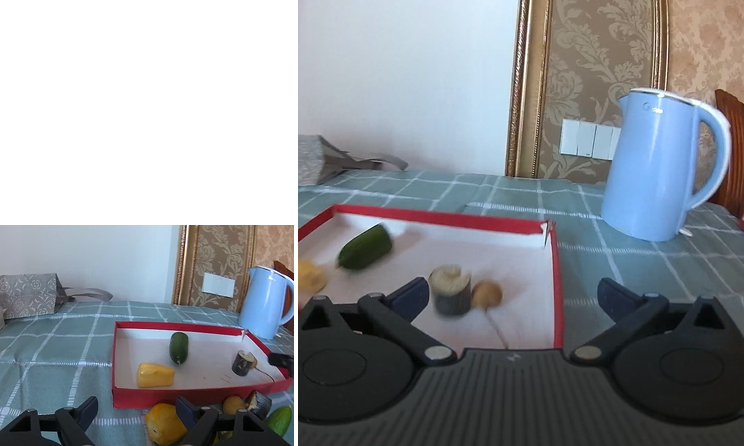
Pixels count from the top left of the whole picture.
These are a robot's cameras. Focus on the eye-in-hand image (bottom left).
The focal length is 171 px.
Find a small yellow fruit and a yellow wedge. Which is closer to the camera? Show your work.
Small yellow fruit: at (232, 404), depth ≈ 17.9 cm
Yellow wedge: at (154, 374), depth ≈ 21.1 cm
Compare the depths: 17.9 < 21.1
Answer: small yellow fruit
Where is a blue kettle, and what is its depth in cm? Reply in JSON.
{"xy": [267, 302], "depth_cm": 40.5}
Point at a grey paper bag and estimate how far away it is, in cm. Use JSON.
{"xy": [18, 296], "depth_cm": 38.1}
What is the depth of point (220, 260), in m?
0.594
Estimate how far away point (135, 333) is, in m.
0.336
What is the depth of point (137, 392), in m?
0.173
